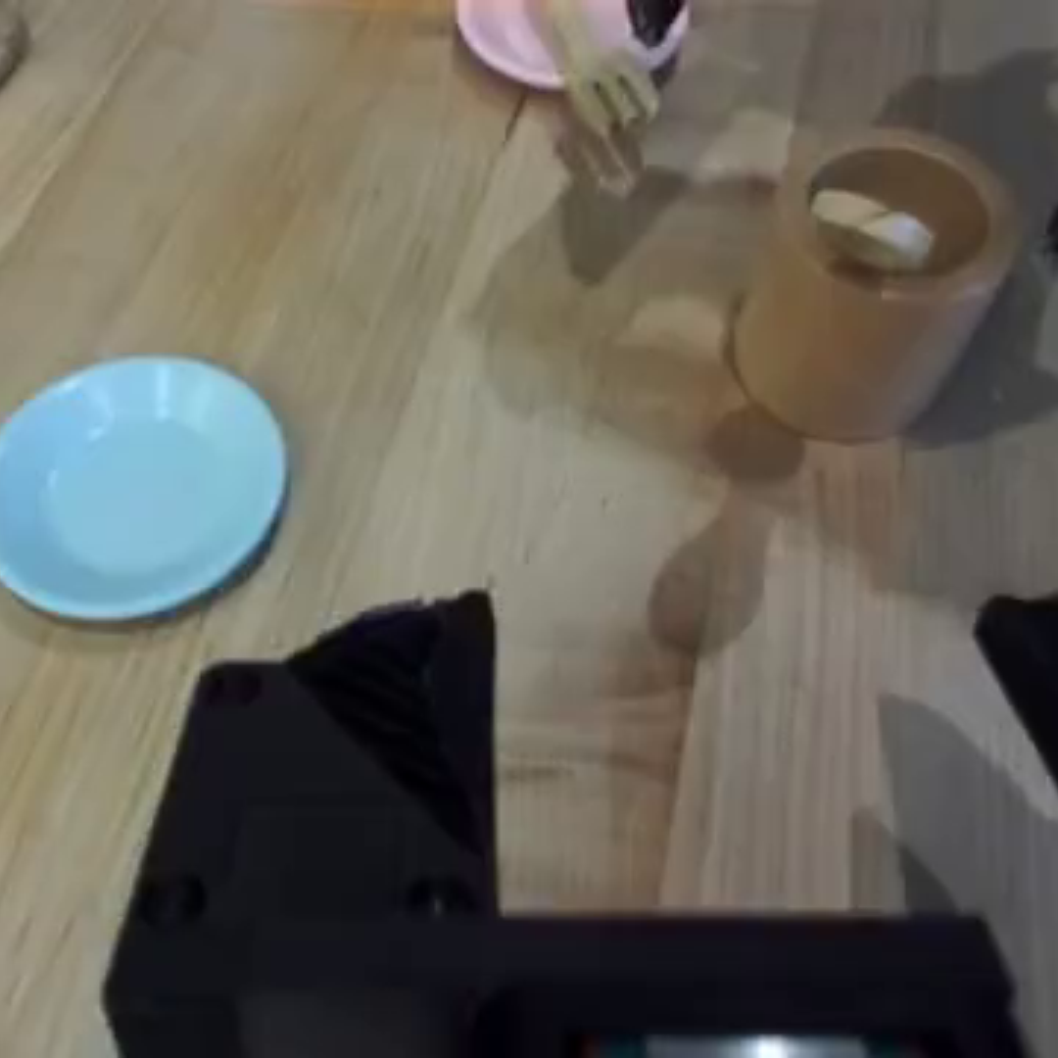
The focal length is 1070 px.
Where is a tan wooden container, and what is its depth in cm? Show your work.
Pixel: (847, 333)
Endpoints: (771, 229), (966, 338)
Size in the image = √((966 − 771)² + (338 − 229)²) = 223 px
Actual size ≈ 5.4 cm
Distance = focal length × actual size ÷ size in the image = 1070 × 5.4 ÷ 223 = 25.9 cm
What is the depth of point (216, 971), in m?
0.101
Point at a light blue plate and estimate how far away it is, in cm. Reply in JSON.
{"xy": [130, 483], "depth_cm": 28.3}
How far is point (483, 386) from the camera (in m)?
0.304
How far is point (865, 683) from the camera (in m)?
0.259
